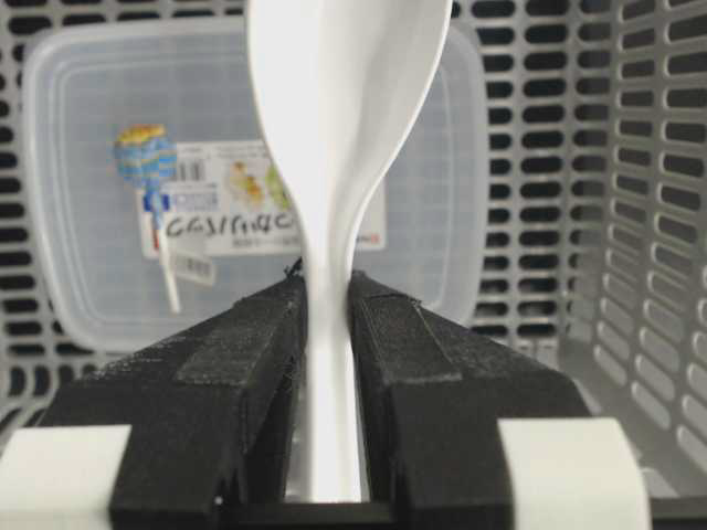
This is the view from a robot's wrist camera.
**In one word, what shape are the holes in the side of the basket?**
Oval

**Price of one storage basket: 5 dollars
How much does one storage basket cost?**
One storage basket costs 5 dollars.

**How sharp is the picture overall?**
Slightly blurry

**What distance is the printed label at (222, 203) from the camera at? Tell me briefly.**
Estimated at 0.328 m.

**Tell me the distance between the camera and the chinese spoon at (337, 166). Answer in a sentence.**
The depth is 0.167 m.

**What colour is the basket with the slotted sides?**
The basket is grey.

